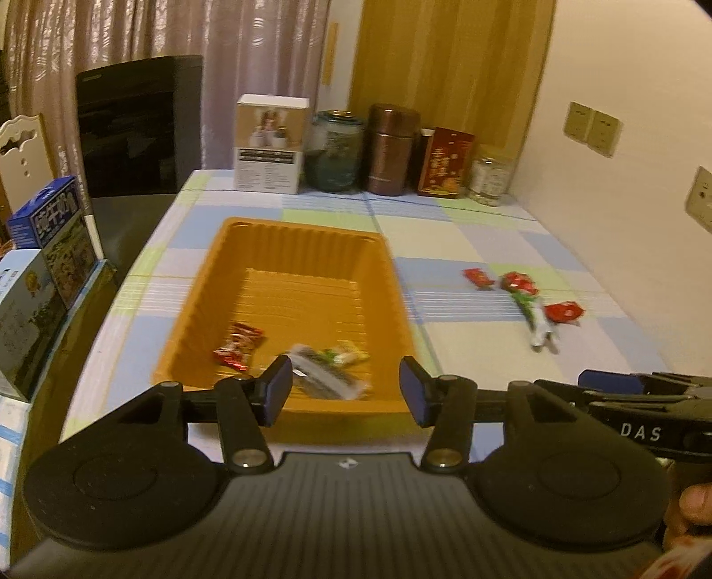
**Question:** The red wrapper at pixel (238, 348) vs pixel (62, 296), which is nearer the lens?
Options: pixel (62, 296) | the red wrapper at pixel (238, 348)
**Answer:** the red wrapper at pixel (238, 348)

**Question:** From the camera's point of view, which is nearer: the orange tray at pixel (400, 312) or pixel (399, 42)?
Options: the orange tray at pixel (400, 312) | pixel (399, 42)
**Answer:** the orange tray at pixel (400, 312)

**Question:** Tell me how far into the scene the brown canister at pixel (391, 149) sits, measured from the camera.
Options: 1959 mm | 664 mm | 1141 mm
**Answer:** 664 mm

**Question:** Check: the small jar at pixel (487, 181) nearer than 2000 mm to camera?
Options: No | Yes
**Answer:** Yes

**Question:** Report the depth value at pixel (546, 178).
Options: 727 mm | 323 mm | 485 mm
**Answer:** 727 mm

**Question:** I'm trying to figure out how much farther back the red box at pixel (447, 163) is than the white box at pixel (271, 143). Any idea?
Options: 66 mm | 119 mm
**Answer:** 119 mm

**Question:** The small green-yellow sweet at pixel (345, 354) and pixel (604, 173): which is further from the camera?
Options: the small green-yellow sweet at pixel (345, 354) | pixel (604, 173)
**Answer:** pixel (604, 173)

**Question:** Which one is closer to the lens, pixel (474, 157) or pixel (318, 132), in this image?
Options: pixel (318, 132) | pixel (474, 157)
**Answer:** pixel (318, 132)

